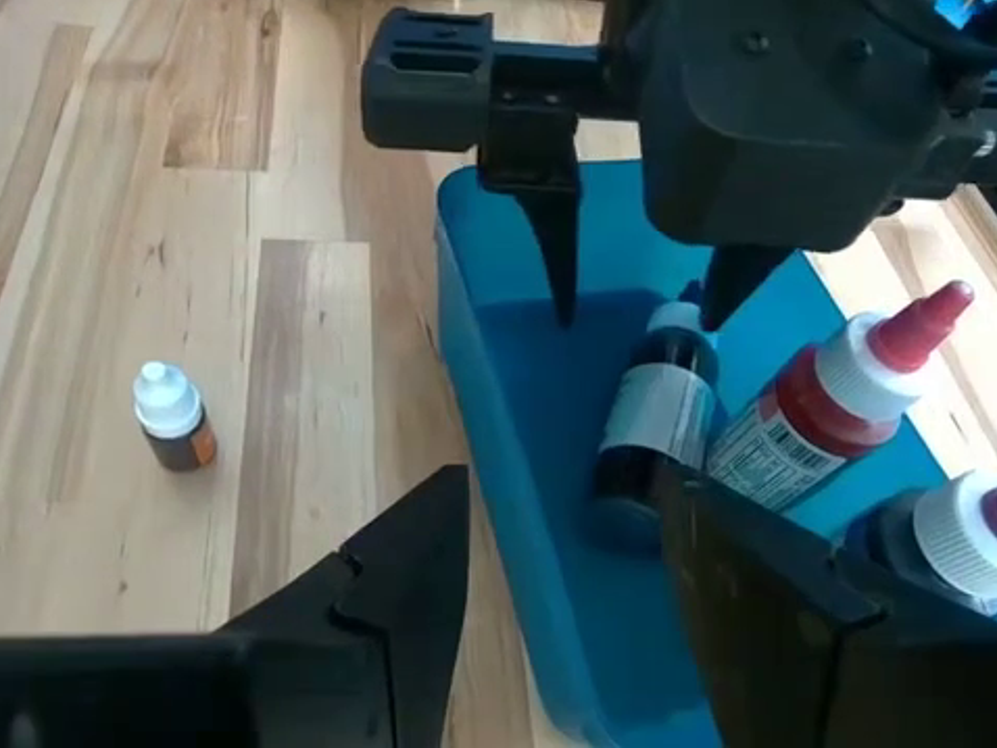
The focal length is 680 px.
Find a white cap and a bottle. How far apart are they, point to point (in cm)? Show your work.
White cap: at (169, 411), depth ~ 19.4 cm
Bottle: at (822, 415), depth ~ 18.9 cm
Gap across the image ~ 18.5 cm
Depth gap = 19.4 - 18.9 = 0.5 cm
Total distance = sqrt(gap across the image**2 + depth gap**2) = sqrt(18.5**2 + 0.5**2) = 18.5 cm
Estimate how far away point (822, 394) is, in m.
0.19
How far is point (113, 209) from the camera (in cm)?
27.1
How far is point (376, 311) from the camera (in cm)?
26.9
